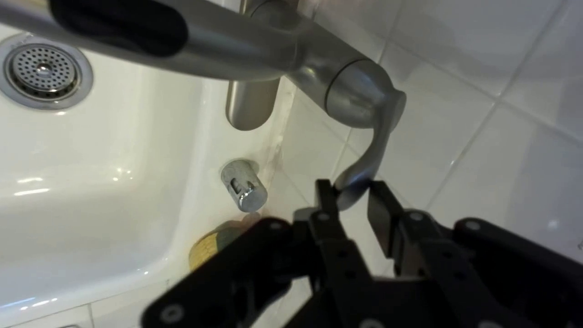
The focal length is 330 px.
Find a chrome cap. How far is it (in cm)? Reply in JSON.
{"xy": [244, 186], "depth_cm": 42.7}
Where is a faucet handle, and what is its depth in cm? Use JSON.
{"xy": [380, 141], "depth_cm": 19.3}
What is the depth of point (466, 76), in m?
0.241
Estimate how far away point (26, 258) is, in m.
0.469
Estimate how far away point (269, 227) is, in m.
0.118
